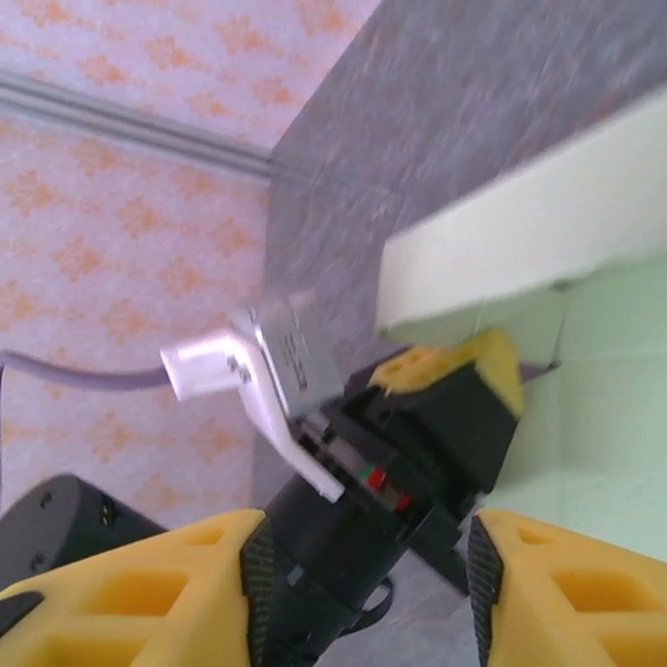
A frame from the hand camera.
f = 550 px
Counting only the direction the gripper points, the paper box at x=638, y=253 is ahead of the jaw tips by 0.046 meters.
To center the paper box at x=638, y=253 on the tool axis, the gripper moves 0.059 meters to the right and 0.035 meters up.
